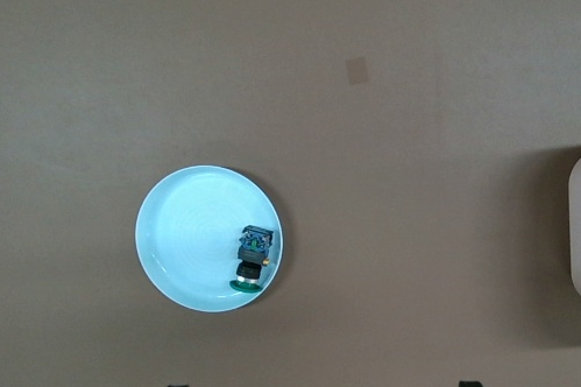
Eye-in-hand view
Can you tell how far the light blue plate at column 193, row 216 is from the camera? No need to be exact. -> The depth is 57 cm.
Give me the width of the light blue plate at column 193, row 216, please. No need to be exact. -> Somewhere near 19 cm.
